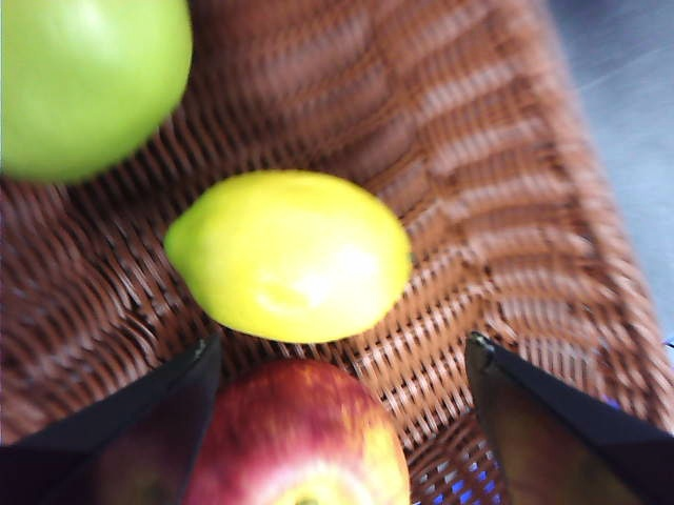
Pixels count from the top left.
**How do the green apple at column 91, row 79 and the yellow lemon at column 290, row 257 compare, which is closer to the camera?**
green apple

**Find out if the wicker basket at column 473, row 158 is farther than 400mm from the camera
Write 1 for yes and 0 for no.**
0

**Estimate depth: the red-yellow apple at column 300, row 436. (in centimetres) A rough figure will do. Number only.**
14

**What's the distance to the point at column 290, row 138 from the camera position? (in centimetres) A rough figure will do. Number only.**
19

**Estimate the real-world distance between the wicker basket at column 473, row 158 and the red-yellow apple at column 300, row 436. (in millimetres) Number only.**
123

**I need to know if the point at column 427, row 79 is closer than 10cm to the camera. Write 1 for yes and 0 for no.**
0

